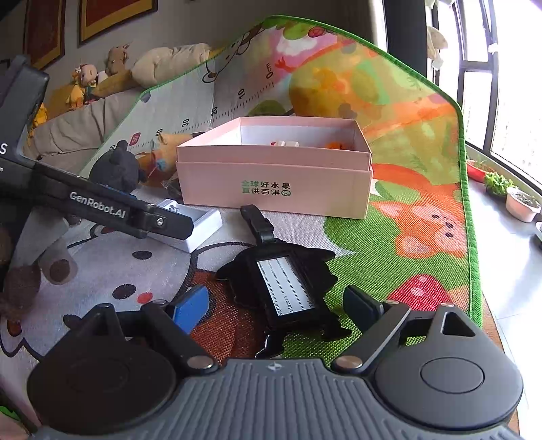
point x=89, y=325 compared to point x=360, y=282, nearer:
point x=89, y=325
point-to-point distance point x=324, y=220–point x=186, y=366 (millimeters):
205
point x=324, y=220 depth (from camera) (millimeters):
242
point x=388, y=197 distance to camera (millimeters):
280
